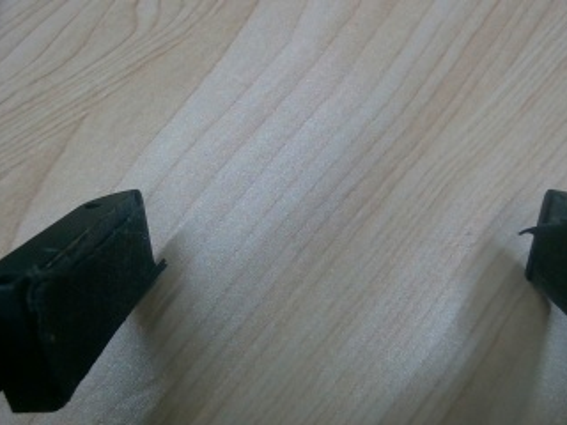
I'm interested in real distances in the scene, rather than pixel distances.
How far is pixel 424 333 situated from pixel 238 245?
1.98 inches

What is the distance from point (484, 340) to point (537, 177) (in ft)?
0.16

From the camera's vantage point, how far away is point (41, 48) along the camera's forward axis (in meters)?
0.13

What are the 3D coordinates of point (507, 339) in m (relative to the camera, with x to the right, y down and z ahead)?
(0.053, 0.030, 0.086)

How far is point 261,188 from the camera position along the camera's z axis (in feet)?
0.35

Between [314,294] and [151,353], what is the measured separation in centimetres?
4.0

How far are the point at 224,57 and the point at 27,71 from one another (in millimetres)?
62

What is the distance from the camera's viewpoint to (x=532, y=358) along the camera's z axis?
84 mm

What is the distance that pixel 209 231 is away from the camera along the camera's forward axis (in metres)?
0.10

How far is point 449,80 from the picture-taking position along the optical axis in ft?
0.38

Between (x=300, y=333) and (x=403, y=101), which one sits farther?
(x=403, y=101)

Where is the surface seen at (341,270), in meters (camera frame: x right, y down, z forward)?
(0.014, 0.014, 0.095)

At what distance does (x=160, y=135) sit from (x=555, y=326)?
0.12 m

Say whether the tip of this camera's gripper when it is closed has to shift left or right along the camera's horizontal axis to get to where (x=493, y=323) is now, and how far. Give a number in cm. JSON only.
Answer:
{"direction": "right", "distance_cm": 3.1}

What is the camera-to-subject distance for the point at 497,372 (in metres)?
0.08

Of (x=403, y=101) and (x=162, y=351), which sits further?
(x=403, y=101)

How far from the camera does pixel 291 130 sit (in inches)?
4.43

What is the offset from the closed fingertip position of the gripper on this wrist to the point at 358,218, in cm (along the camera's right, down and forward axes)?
(0.1, -0.5, -1.1)

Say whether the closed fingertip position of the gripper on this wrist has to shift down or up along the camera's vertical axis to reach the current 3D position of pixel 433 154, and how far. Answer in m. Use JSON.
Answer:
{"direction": "up", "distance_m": 0.023}

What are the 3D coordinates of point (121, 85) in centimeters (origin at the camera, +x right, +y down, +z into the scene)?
(-5.0, -3.9, 12.3)

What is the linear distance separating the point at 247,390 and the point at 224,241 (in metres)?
0.04

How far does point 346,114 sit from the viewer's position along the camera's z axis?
4.47 inches

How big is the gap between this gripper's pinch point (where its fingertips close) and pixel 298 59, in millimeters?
59

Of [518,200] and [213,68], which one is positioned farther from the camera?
[213,68]

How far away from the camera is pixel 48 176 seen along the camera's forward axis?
0.11 meters
